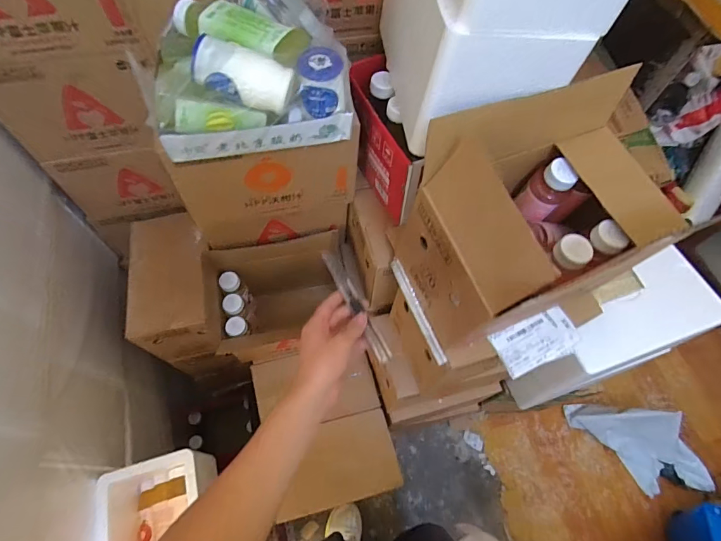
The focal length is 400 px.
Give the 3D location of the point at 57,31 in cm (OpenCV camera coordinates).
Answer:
(-41.4, -32.7, 54.8)

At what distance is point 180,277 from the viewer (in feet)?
2.611

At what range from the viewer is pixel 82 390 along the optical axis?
0.714m

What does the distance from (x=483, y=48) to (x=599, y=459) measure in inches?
56.82

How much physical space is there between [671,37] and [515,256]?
3.550 ft

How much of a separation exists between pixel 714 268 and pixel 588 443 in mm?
844

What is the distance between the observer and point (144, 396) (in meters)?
0.952

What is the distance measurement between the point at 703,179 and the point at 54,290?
1.862 meters

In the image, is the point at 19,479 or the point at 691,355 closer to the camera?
the point at 19,479

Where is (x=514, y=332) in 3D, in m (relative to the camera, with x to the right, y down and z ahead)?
(0.230, 0.092, 0.597)

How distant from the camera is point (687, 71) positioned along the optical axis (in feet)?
3.448

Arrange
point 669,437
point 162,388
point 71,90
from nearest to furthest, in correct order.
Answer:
point 71,90 → point 162,388 → point 669,437

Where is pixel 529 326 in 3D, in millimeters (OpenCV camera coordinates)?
(255, 85, 605)

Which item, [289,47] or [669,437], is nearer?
[289,47]

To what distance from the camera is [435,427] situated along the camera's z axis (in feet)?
4.479

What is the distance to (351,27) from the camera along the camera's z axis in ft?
2.073

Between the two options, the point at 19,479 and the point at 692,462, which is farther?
the point at 692,462

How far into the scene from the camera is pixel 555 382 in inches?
37.64

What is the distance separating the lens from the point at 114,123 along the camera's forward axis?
27.03 inches

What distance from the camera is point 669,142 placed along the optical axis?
53.33 inches

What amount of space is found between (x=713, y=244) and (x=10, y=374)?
2.055 metres

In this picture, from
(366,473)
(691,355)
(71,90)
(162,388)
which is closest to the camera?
(71,90)

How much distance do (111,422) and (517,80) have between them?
2.950 feet
